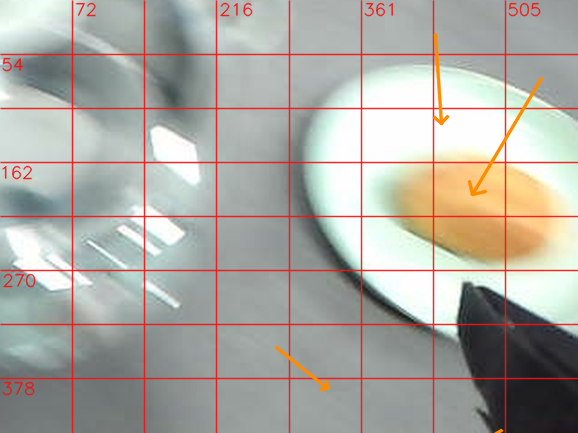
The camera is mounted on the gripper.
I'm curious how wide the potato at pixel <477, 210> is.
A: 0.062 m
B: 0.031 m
A
